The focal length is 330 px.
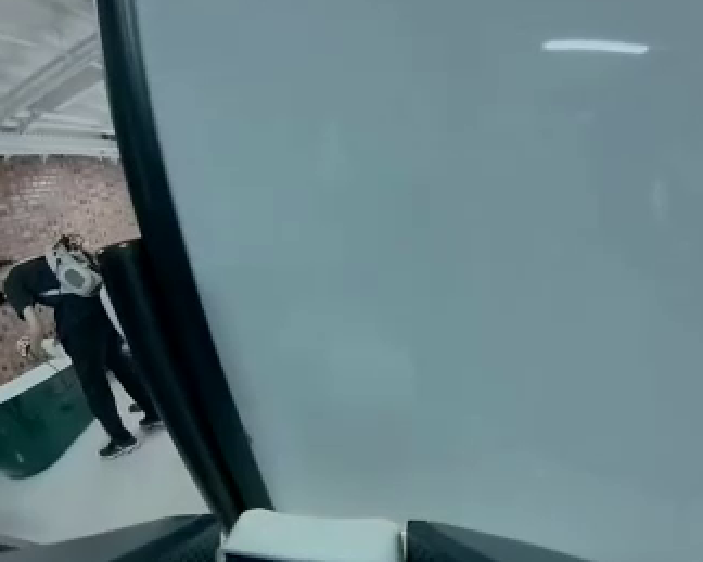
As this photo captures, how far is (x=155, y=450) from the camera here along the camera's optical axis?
1.478 m

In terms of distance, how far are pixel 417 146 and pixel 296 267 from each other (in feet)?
0.179

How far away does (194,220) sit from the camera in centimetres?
11.3

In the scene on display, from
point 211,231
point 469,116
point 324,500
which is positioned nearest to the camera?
point 469,116

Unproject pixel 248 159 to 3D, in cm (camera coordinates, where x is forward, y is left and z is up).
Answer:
(10.6, 3.3, 4.1)

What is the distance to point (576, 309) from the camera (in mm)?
101

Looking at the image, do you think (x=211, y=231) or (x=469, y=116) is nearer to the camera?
(x=469, y=116)

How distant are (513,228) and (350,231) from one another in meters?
0.050

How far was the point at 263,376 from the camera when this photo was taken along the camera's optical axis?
12.7cm

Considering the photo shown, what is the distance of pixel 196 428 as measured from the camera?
0.133 metres

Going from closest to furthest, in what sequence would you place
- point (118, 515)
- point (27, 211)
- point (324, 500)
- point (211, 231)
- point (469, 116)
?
point (469, 116) → point (211, 231) → point (324, 500) → point (118, 515) → point (27, 211)

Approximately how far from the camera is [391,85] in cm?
9.4

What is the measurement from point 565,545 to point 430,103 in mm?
220

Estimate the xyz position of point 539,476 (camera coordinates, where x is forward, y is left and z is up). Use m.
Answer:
(0.121, -0.088, -0.082)

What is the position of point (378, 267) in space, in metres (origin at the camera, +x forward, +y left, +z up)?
(0.110, -0.009, 0.004)

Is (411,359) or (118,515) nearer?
(411,359)

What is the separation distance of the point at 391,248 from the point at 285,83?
61 millimetres

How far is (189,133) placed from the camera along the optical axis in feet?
0.345

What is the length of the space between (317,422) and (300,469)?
0.033 metres

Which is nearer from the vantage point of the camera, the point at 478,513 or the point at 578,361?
the point at 578,361

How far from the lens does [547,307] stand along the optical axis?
0.104m

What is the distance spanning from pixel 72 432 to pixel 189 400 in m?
2.581

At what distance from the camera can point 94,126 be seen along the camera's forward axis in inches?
110.21
